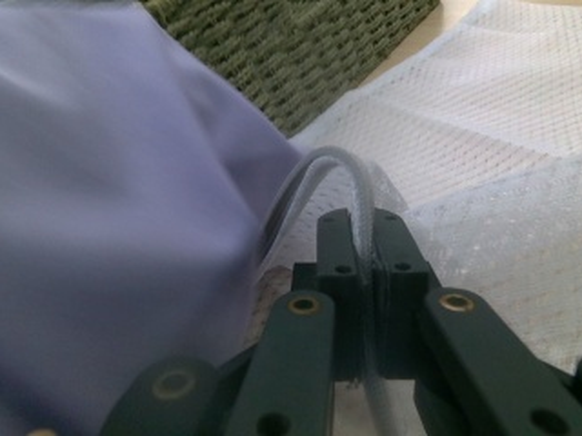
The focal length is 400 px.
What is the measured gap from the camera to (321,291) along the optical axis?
0.259 ft

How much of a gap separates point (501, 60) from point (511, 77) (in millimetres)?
26

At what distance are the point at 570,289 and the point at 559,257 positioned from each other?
0.047 ft

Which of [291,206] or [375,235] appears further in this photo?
[291,206]

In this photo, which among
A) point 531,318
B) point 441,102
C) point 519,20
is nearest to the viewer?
point 531,318

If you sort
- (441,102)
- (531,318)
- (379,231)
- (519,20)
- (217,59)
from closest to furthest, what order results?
(379,231) < (531,318) < (217,59) < (441,102) < (519,20)

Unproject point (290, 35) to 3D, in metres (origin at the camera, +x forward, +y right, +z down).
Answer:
(0.264, 0.000, -0.122)

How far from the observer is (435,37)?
35.0 centimetres

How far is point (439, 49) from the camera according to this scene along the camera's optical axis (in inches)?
12.83

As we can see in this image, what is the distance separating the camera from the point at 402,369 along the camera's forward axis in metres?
0.08

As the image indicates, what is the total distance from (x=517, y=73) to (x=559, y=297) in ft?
0.61

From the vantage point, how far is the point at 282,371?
5.6cm

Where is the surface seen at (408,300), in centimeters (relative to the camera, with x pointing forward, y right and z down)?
(7.6, 2.3, 1.6)

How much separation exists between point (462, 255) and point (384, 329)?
11.1cm

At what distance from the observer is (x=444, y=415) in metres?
0.06

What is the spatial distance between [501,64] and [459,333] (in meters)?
0.29

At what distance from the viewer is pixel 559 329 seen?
0.480ft

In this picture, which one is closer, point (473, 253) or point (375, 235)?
point (375, 235)

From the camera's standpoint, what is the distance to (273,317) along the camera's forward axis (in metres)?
0.07

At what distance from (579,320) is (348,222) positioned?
0.11 meters

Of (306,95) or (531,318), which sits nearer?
(531,318)

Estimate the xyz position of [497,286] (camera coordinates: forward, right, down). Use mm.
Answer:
(163, 89, 29)

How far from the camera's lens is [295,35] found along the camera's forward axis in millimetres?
267
